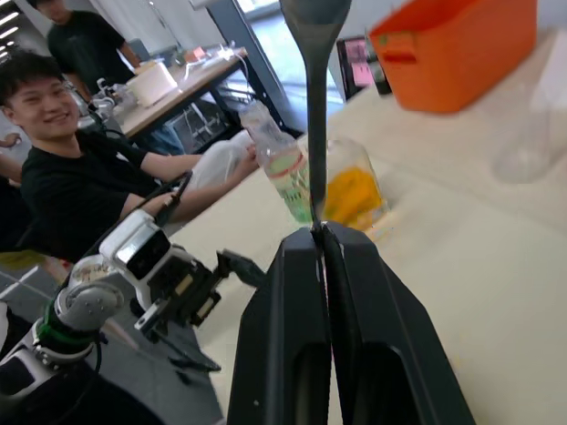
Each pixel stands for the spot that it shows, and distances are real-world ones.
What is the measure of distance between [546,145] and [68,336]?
0.574 meters

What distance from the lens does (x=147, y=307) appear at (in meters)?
0.317

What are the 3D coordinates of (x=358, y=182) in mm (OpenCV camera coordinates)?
(96, -39, 459)

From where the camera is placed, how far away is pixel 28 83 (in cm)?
89.5

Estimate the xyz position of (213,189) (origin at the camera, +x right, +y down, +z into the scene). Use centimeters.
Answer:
(-19.3, -6.3, 99.6)

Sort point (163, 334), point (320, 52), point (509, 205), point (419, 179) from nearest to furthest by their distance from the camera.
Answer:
point (320, 52)
point (163, 334)
point (509, 205)
point (419, 179)

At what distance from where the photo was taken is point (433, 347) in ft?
0.199

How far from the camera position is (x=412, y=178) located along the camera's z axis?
0.529 metres

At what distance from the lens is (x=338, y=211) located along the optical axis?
466 millimetres

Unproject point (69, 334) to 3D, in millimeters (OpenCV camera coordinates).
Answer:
(-224, 128, 373)

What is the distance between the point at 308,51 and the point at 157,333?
0.939 ft

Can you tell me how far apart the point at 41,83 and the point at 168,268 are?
87.3 centimetres

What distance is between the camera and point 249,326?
0.066 metres

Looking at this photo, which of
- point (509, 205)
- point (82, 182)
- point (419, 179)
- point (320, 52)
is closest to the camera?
point (320, 52)

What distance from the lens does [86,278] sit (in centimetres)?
36.2

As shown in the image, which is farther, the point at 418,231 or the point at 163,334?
the point at 418,231

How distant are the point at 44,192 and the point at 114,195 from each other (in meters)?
0.177

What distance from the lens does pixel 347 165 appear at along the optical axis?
0.446 meters

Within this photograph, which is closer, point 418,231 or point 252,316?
point 252,316

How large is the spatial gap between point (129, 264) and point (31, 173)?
89.0 cm

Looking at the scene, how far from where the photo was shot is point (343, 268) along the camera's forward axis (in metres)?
0.071

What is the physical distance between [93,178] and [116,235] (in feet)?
2.848

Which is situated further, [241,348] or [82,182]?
[82,182]
